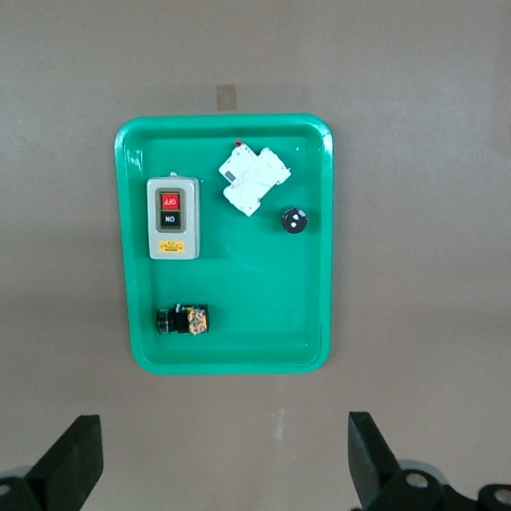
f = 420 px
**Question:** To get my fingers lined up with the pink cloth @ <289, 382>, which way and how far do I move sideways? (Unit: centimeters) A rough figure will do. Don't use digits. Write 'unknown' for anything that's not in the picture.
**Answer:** unknown

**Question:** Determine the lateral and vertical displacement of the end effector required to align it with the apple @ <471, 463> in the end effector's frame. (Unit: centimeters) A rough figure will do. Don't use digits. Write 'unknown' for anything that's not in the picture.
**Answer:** unknown

